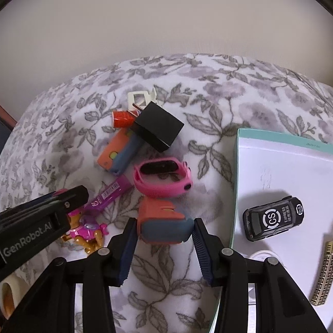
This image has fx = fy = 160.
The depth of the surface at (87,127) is 264 mm.
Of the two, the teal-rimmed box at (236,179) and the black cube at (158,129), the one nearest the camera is the teal-rimmed box.
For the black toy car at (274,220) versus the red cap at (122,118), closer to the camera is the black toy car.
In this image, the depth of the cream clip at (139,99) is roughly 223 mm.
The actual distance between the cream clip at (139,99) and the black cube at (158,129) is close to 86 mm.
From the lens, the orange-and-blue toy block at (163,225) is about 98 mm away.
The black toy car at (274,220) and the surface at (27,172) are 446 mm apart.
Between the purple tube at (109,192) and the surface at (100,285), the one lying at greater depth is the purple tube at (109,192).
